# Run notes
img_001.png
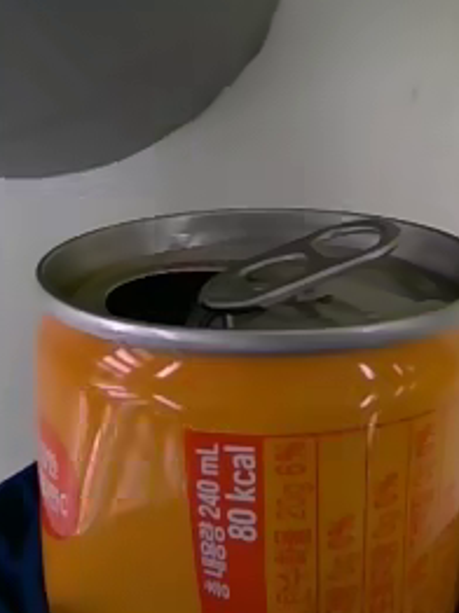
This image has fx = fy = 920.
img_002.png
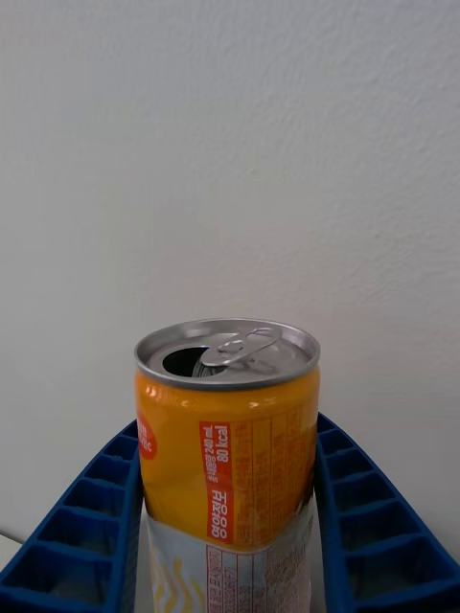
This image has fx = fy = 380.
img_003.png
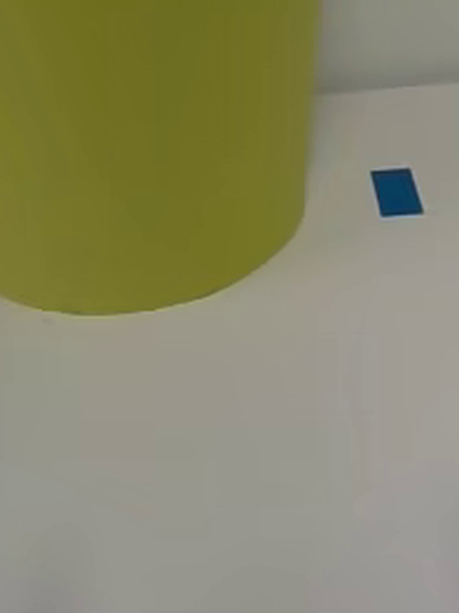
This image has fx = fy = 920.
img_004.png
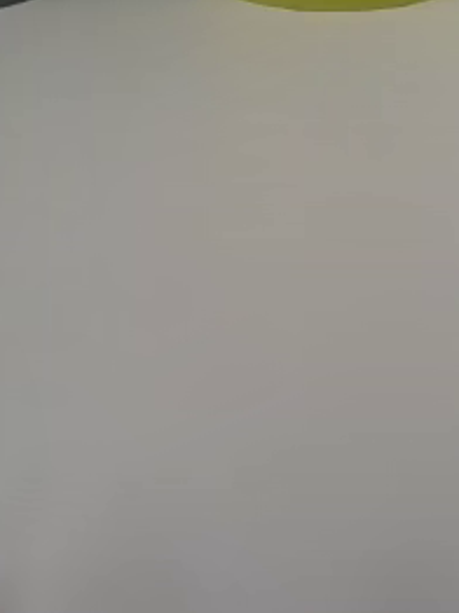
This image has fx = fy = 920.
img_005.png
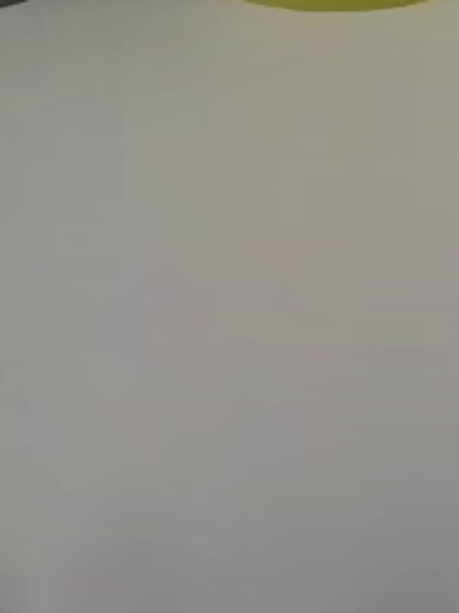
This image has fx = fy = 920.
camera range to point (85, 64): 15.7 in
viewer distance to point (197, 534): 8.7 in
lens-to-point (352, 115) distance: 13.9 in
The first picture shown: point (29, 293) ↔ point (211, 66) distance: 3.2 in
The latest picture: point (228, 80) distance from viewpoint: 15.0 in
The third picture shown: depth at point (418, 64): 19.4 in
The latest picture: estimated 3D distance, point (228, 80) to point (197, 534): 8.6 in
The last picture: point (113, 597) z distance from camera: 8.3 in
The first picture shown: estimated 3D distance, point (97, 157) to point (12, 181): 1.1 in
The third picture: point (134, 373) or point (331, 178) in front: Point (134, 373)
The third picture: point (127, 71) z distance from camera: 11.5 in
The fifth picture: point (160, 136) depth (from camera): 13.7 in
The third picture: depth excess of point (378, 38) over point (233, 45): 7.0 in
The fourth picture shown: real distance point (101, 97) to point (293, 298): 5.8 in
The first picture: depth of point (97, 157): 10.3 in
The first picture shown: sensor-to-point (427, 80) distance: 10.4 in
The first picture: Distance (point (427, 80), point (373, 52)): 0.7 in
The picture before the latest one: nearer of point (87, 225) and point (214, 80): Point (87, 225)
